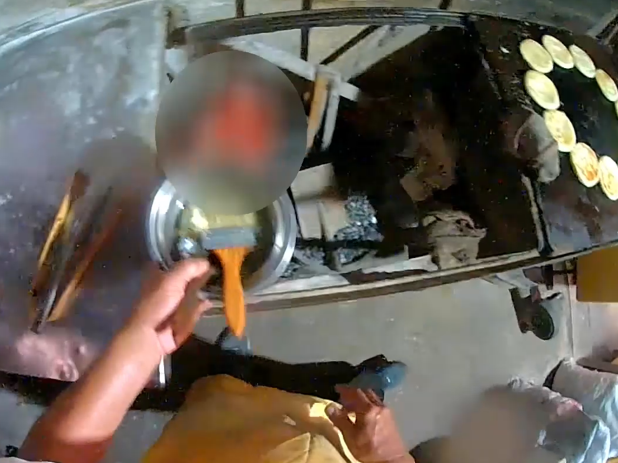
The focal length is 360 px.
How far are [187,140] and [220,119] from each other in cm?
11.2

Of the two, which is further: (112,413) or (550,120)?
(550,120)

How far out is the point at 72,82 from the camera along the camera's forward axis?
57.1 centimetres

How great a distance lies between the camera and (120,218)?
1.772 ft

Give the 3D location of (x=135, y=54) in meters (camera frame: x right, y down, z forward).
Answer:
(-0.326, -0.352, 0.585)

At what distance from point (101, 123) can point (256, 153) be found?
0.544 m

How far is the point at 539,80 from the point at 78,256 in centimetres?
102.9

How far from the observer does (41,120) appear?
1.830 ft

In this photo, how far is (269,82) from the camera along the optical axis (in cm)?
100.0

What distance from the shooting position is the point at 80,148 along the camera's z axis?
21.86 inches

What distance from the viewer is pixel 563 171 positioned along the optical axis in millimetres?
634

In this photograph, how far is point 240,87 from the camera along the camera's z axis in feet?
3.250

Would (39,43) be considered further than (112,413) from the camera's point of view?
Yes

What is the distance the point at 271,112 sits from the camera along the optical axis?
1.043 metres

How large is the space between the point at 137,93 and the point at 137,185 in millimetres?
182

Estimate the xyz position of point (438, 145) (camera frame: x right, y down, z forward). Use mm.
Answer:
(396, -249, 1011)

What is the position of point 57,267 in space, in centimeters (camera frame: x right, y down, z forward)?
(-42.1, 6.5, 50.2)

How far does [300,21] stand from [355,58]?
7.13 inches

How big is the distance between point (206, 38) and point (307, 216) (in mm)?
641

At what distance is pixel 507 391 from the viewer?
1242mm
